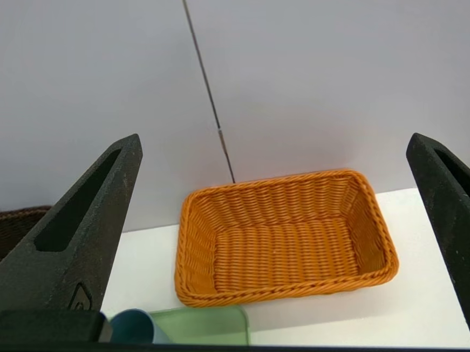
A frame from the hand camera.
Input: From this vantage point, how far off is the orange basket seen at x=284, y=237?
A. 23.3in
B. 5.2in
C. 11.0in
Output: A.
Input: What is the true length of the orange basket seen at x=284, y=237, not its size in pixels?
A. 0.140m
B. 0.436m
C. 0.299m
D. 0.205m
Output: C.
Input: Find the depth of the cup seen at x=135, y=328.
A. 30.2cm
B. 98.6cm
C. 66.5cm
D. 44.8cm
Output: D.
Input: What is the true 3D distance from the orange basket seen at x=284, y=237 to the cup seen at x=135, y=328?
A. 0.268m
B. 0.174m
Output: A.
